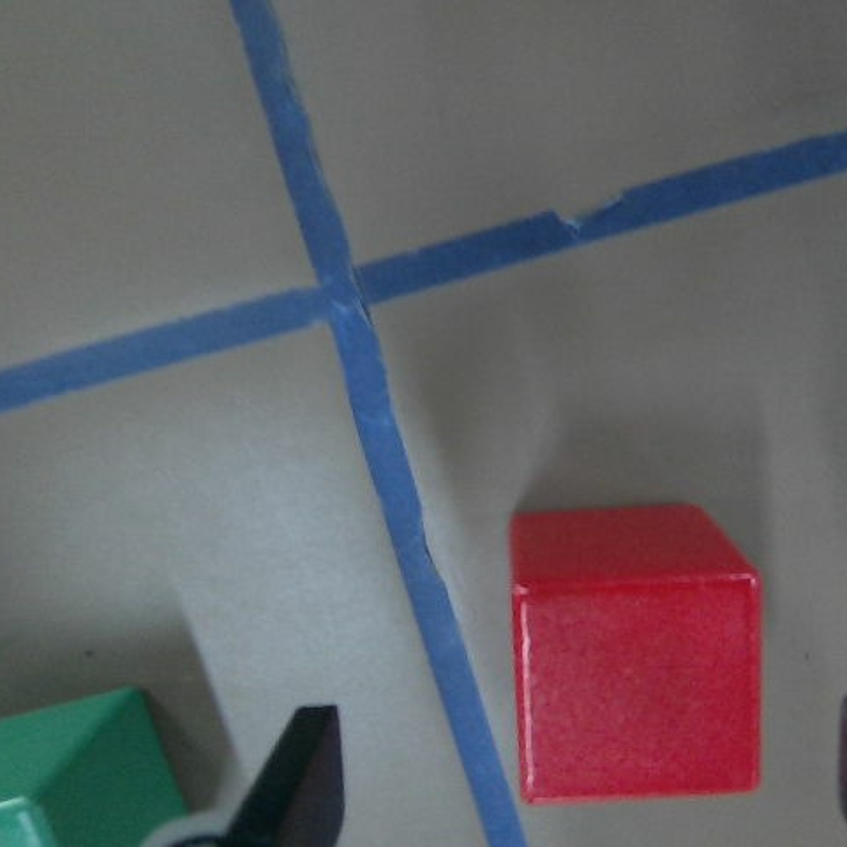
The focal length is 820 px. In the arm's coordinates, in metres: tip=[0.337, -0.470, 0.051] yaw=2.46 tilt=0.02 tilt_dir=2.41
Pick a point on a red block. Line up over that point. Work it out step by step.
Red block: pixel (636, 652)
Going straight down, the gripper lands at: (583, 714)
Gap right in the image ~ 0.011 m
Gap up in the image ~ 0.012 m
Image right, in the arm's axes = (cos(yaw), sin(yaw)) = (cos(2.46), sin(2.46)) = (-0.777, 0.630)
Image up, in the arm's axes = (-sin(yaw), cos(yaw)) = (-0.630, -0.777)
Move = gap right * image right + gap up * image up = 0.011 * (-0.777, 0.630) + 0.012 * (-0.630, -0.777) = (-0.016, -0.002) m
Target = tip + move = (0.337, -0.470) + (-0.016, -0.002) = (0.321, -0.472) m
Length of the move = sqrt((-0.016)**2 + (-0.002)**2) = 0.016 m
Lined up before the move (within 0.02 m)? 0.016 < 0.02, so yes
